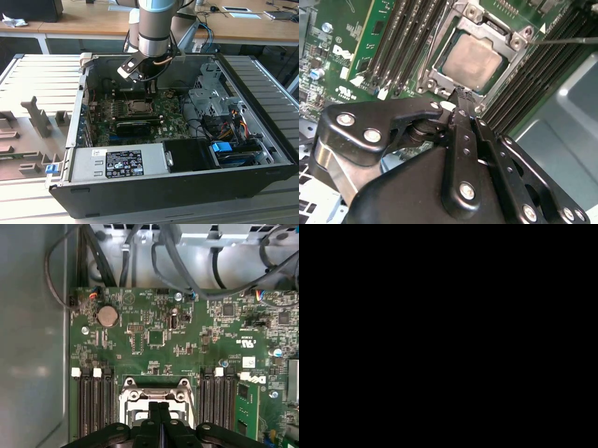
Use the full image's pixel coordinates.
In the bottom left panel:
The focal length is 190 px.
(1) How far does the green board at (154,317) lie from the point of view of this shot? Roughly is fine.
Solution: Maybe 19 cm.
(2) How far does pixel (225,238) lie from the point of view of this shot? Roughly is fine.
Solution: Maybe 11 cm.
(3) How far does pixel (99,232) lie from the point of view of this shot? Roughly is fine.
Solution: Maybe 20 cm.
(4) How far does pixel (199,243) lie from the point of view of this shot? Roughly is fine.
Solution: Maybe 12 cm.
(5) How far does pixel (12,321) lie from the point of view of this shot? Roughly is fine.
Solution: Maybe 11 cm.
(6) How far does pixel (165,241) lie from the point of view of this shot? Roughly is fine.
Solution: Maybe 12 cm.
